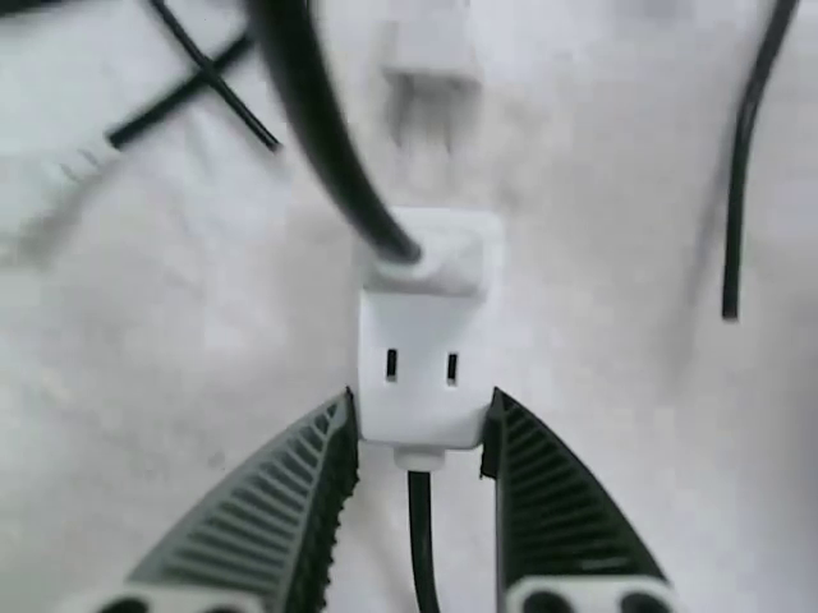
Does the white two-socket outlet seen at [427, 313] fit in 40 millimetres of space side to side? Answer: yes
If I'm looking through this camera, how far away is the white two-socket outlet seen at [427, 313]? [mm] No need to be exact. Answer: about 113 millimetres
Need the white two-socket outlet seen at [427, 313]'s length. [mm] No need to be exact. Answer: about 52 millimetres
